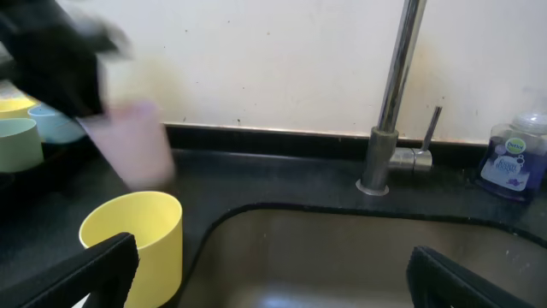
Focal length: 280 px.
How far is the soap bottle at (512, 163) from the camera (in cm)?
41.4
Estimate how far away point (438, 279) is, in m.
0.080
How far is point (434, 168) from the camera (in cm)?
50.2
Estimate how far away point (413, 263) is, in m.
0.094
